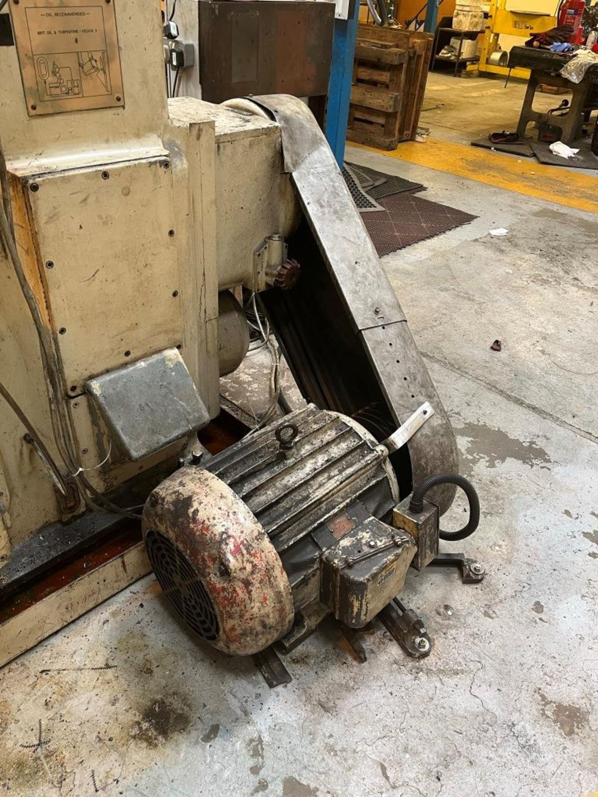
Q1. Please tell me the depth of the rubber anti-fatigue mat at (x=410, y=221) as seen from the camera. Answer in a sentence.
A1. The camera is 3.35 meters from the rubber anti-fatigue mat at (x=410, y=221).

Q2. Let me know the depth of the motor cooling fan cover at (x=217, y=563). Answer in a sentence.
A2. The camera is 1.33 meters from the motor cooling fan cover at (x=217, y=563).

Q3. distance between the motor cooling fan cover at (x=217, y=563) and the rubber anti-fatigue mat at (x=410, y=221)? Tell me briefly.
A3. Best guess: 2.28 meters.

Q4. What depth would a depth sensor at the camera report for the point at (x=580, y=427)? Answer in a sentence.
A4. The depth is 2.12 meters.

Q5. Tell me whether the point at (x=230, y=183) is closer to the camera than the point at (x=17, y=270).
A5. no

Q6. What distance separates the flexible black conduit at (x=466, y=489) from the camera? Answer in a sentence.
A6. The depth is 1.53 meters.

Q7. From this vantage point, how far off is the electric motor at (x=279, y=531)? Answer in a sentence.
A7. Its depth is about 1.42 meters.

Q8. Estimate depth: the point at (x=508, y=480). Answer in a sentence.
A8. It's roughly 1.93 meters from the lens.

